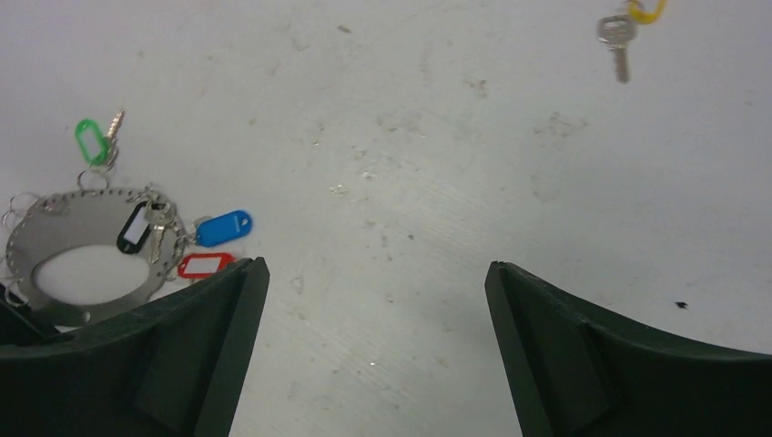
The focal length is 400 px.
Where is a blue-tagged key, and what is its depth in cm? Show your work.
Pixel: (228, 227)
Opposite edges: (196, 238), (251, 219)
Size in the image = √((251 − 196)² + (238 − 219)²) = 58 px
Physical size ≈ 4.9 cm
Distance = focal length × physical size / size in the image = 400 × 4.9 / 58 = 33.8 cm
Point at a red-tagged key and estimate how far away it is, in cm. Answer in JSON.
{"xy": [199, 266], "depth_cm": 31.6}
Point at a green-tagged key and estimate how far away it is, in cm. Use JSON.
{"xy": [92, 143], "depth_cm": 35.6}
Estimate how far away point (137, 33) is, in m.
0.366
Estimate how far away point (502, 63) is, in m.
0.307
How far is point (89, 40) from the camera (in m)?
0.373
